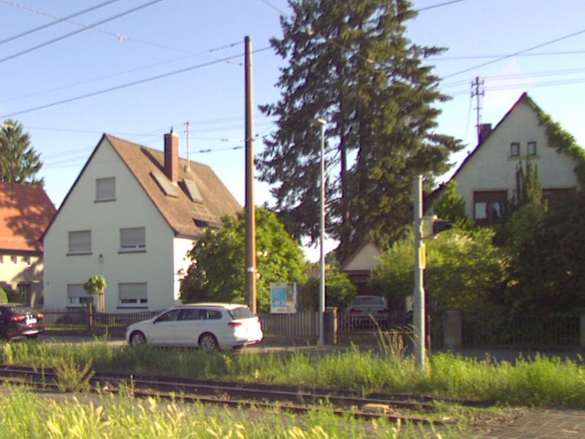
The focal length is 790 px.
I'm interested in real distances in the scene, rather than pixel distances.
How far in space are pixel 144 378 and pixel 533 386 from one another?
272 inches

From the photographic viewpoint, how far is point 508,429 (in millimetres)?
9657

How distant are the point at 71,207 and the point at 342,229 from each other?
24.1 metres

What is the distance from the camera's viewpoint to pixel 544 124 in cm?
3763

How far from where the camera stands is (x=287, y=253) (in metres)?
33.0

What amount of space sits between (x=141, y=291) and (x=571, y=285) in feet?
71.2

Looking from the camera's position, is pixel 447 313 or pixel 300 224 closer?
pixel 447 313

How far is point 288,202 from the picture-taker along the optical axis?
2357 inches

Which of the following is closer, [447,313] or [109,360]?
[109,360]

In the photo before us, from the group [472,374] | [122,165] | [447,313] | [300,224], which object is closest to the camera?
[472,374]

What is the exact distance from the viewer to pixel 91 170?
4068 cm

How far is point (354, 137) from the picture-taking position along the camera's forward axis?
55.8 m

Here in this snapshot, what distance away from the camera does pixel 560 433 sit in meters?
9.23

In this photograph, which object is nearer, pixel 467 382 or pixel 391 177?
pixel 467 382

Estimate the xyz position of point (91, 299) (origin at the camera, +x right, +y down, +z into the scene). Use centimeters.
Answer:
(-1036, 397, 4016)

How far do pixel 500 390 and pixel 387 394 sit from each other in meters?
1.62

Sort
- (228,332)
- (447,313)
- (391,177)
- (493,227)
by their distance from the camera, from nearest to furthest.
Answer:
(228,332) → (447,313) → (493,227) → (391,177)

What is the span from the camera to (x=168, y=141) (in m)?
43.5

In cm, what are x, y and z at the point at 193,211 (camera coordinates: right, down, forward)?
(-534, -48, 4272)

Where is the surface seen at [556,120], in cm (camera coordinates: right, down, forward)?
(1078, -394, 3751)

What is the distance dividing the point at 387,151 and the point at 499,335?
3072 cm

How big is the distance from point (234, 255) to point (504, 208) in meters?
15.3

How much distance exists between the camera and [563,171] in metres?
37.3
